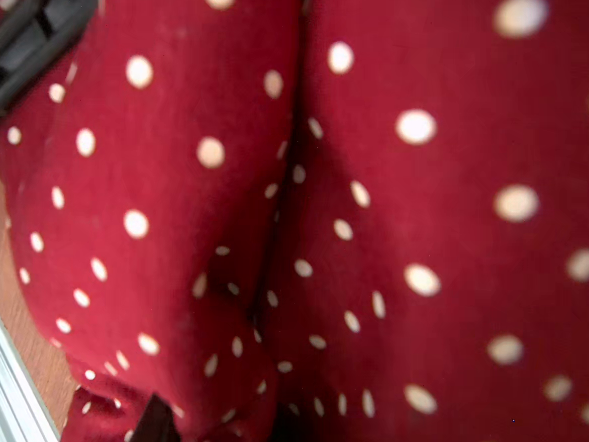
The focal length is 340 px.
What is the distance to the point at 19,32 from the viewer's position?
0.055 metres

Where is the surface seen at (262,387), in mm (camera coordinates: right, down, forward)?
(-8, 35, 79)

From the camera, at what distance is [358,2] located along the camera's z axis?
2.06 inches

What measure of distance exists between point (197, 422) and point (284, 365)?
2.3cm

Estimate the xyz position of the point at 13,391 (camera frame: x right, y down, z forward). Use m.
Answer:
(-0.178, 0.102, 0.188)

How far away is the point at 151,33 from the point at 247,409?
73 millimetres

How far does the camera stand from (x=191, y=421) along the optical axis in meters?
0.068

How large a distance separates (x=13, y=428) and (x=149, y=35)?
0.883 feet

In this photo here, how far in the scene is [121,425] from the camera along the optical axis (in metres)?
0.084

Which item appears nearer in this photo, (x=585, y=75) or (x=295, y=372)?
(x=585, y=75)

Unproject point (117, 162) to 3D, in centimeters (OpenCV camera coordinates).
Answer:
(-3.2, -1.0, 5.5)

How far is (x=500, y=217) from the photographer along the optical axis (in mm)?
56

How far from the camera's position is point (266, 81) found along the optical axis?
0.191 feet

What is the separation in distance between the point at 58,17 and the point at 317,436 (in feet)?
0.321

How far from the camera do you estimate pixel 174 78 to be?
0.173 feet

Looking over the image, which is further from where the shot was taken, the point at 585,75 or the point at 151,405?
the point at 151,405

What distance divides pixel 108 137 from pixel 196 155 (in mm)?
17

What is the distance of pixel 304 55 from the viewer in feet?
0.199

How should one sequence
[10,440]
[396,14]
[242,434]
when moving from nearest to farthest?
[396,14] < [242,434] < [10,440]

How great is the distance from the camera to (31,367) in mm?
171

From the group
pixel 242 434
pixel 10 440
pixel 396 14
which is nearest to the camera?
pixel 396 14
